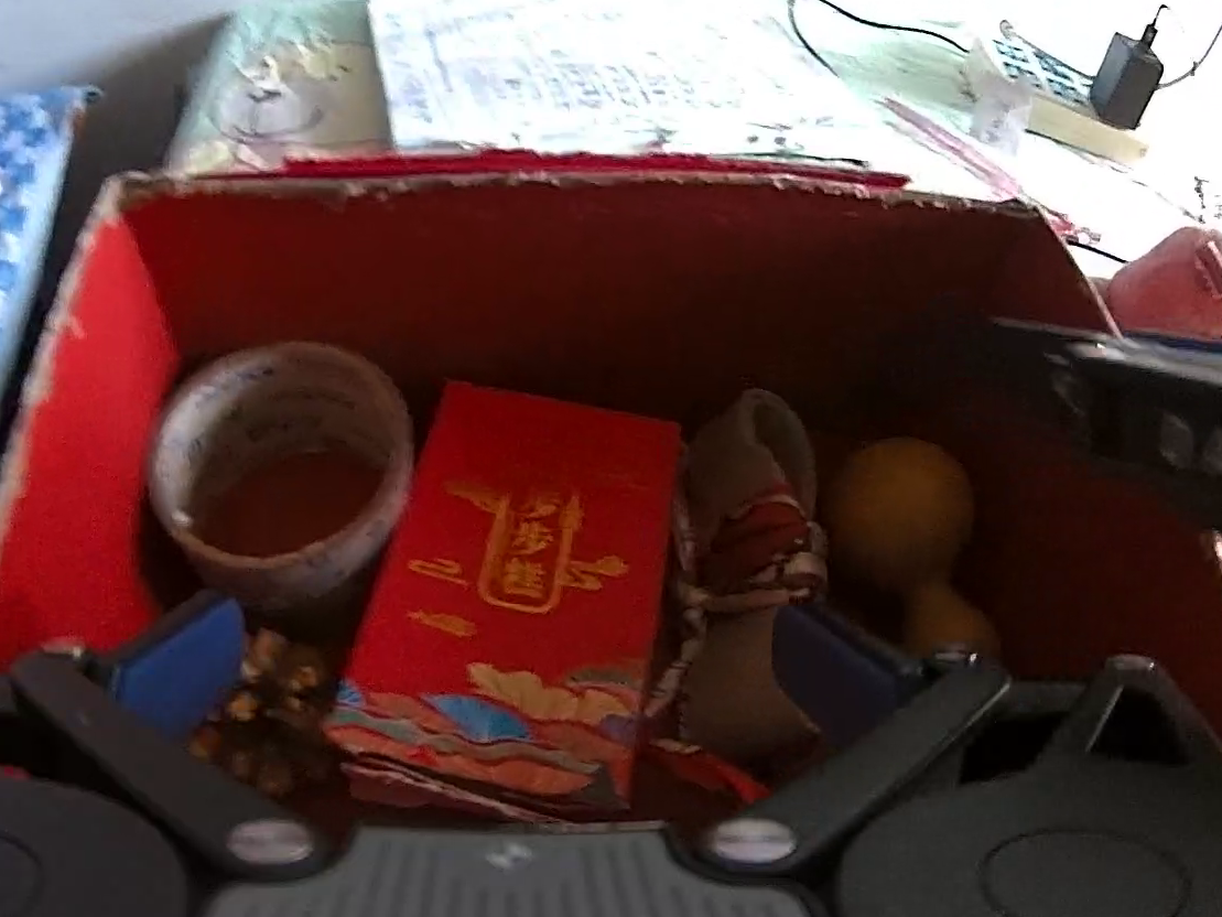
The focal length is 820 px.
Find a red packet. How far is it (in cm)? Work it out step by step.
Pixel: (498, 667)
Edges: (377, 582), (656, 630)
Apparent size = √((656 - 377)² + (630 - 582)²) = 283 px
Physical size ≈ 7.9 cm
Depth = focal length × physical size / apparent size = 820 × 7.9 / 283 = 22.9 cm
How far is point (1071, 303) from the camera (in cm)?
20.8
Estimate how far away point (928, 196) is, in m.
0.223
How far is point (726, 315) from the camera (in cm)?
25.8
